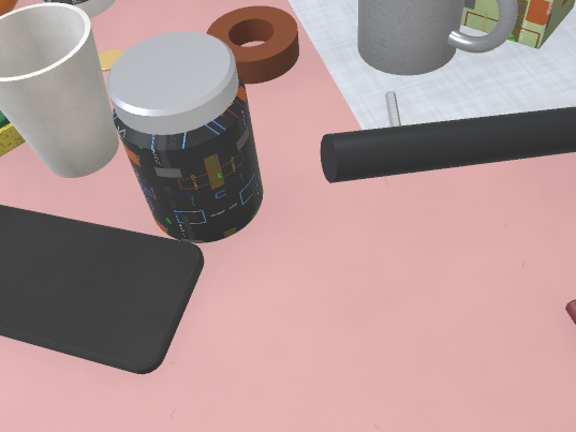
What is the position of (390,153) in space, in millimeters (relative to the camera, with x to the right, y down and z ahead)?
(44, -27, 257)

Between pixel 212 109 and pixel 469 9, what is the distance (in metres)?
0.237

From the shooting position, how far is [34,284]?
0.301 m

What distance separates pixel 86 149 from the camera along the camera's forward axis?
1.114ft

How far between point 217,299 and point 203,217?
0.042 m

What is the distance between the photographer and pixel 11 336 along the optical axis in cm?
28.7

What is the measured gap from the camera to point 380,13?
14.15 inches

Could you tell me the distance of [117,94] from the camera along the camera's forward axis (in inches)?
9.84

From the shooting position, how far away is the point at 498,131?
0.884 feet

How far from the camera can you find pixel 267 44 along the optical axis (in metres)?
0.391

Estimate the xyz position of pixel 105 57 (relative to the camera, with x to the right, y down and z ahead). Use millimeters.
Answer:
(-136, -118, 426)

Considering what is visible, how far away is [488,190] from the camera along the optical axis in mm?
326
